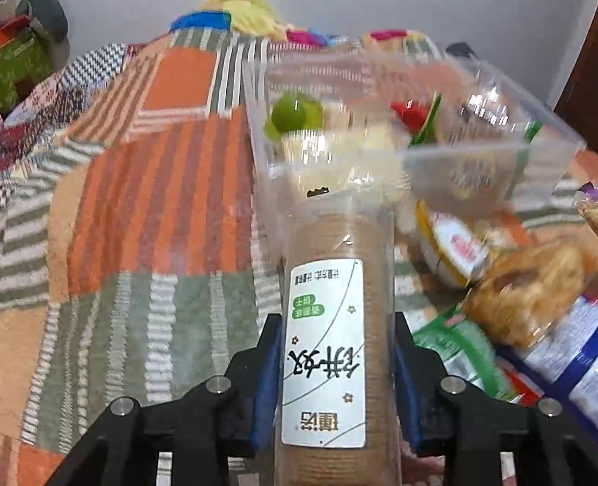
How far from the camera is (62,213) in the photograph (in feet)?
0.798

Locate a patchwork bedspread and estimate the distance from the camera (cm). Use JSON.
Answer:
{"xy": [121, 213], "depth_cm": 22.7}

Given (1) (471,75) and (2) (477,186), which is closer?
(2) (477,186)

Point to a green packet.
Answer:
(460, 354)

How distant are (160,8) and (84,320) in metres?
1.526

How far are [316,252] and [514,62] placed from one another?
7.147 ft

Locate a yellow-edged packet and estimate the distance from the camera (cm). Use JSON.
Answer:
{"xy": [452, 246], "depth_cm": 16.5}

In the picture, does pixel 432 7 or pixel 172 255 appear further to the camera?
pixel 432 7

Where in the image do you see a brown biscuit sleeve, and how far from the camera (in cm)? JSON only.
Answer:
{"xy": [337, 342], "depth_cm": 9.3}

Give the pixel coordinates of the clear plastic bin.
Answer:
(282,171)

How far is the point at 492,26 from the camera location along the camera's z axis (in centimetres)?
129.6

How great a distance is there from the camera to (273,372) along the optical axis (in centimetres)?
9.3

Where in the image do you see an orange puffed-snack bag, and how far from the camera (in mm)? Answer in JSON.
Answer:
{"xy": [524, 288], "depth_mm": 131}

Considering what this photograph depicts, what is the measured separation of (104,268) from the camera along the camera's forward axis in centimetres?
21.4

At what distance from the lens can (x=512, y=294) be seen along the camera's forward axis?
0.133m

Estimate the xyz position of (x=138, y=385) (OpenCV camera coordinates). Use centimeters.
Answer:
(-9.2, 7.9, 15.8)

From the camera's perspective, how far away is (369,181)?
170 millimetres

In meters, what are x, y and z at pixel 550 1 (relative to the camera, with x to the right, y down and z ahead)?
(1.412, -1.435, 1.090)

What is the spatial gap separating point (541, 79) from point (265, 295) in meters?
2.392

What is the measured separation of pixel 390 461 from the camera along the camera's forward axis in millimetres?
80

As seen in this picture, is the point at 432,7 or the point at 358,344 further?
the point at 432,7

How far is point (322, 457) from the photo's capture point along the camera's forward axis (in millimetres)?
78

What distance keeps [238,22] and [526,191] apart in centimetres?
72.1
